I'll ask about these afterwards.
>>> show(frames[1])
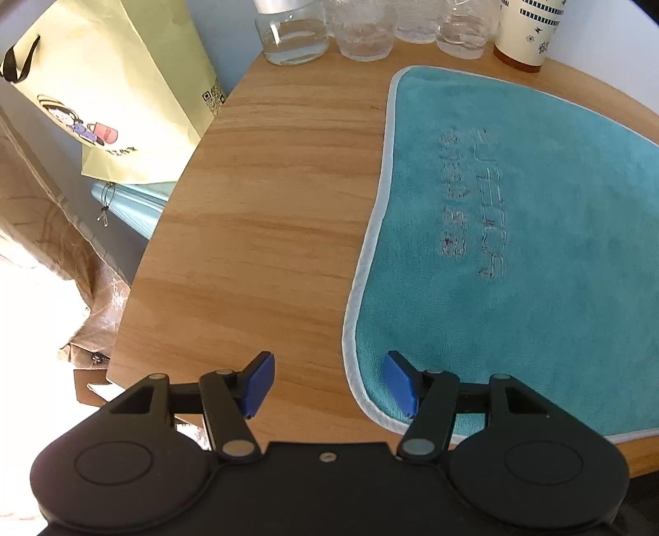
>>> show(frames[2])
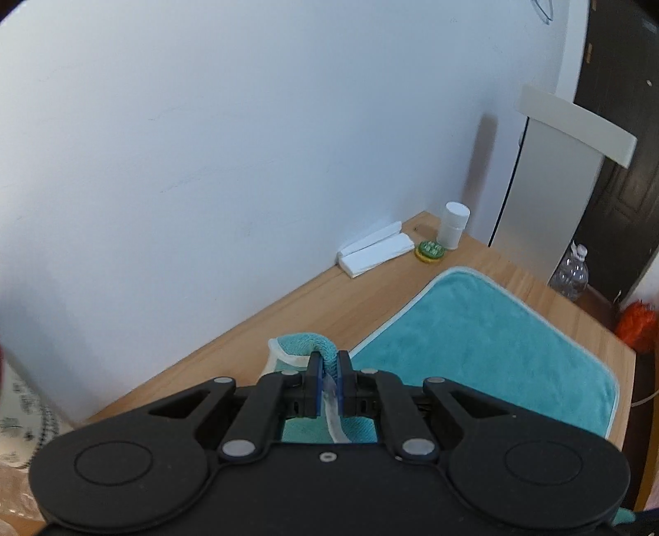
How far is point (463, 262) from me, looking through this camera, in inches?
18.6 inches
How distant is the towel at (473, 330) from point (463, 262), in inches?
5.5 inches
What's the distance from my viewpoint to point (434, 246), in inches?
18.9 inches
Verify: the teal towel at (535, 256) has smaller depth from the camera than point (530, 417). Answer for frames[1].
No
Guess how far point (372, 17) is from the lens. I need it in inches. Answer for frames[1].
8.9 inches
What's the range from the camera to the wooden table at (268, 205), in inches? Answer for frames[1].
9.0 inches
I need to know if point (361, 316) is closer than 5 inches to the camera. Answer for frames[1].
No
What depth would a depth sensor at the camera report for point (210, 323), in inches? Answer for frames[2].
12.6 inches
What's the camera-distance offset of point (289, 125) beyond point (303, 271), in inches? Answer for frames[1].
2.1 inches
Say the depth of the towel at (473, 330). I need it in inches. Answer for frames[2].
14.6 inches
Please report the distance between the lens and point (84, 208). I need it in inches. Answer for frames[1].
19.1 inches
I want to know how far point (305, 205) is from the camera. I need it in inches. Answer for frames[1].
8.8 inches
